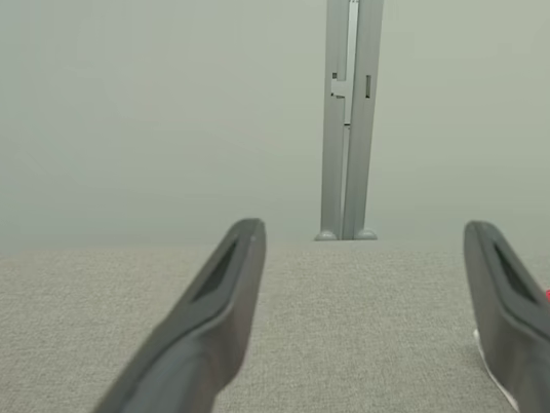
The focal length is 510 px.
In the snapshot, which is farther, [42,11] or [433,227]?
[433,227]

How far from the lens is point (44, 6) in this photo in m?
0.725

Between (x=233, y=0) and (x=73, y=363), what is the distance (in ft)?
1.798

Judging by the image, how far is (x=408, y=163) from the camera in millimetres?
819

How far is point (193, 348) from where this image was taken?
0.075 meters

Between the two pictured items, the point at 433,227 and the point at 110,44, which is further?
the point at 433,227

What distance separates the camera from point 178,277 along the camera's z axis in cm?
45.3

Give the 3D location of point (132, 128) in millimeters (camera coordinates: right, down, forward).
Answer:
(-210, -117, 791)

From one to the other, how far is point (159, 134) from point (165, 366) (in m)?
0.752

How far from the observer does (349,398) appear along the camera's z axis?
0.308 m

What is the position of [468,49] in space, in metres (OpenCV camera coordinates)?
(0.302, -0.246, 0.747)

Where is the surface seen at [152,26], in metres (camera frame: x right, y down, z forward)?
(-0.170, -0.255, 0.736)

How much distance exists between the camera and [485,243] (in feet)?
0.308

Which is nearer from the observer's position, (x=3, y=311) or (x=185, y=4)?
(x=3, y=311)

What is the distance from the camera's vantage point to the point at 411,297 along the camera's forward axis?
407mm

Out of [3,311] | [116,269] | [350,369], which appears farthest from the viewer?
[116,269]

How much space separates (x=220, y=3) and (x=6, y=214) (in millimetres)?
468

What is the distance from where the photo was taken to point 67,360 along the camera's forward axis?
1.172 ft

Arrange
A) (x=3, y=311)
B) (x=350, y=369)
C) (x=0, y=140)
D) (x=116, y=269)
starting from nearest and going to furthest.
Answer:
1. (x=350, y=369)
2. (x=3, y=311)
3. (x=116, y=269)
4. (x=0, y=140)

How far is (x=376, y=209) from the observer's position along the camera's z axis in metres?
0.851

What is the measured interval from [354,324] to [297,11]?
0.512 meters

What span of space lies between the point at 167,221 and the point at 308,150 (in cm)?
25.8

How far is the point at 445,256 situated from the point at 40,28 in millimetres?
627
